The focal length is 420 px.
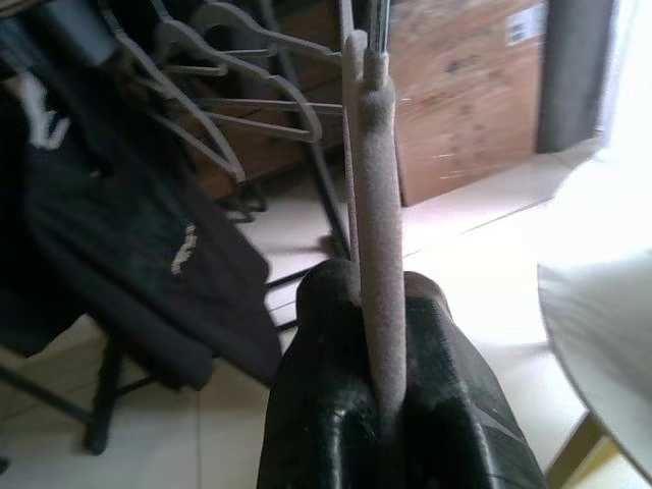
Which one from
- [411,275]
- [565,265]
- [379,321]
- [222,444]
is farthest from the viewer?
[222,444]

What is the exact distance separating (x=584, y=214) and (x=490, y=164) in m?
0.72

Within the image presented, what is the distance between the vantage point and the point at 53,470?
84.6 centimetres

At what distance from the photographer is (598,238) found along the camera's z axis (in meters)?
0.38

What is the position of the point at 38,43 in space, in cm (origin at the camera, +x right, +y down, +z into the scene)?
(-33.4, -23.2, 46.4)

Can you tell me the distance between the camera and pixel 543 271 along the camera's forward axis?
1.203ft

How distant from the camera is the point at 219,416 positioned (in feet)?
2.76

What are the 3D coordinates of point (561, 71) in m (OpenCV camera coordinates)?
(0.556, -0.408, 0.949)

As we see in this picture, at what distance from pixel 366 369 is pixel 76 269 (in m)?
0.49

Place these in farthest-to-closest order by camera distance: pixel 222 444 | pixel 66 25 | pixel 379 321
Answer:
pixel 222 444
pixel 66 25
pixel 379 321

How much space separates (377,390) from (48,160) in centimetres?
50.9

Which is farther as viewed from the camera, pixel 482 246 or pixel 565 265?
pixel 482 246

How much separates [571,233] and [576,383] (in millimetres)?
153

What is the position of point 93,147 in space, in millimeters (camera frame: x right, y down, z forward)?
(-283, -117, 486)

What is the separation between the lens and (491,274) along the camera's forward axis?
0.88 metres

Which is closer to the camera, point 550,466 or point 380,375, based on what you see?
point 380,375

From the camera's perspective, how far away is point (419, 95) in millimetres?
909

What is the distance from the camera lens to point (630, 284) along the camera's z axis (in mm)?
336

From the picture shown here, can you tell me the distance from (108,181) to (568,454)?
67.2 cm

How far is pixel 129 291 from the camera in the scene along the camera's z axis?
0.49 m

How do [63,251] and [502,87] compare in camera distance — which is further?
[502,87]

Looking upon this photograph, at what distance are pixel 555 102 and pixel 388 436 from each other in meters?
1.16

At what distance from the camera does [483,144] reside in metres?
1.03
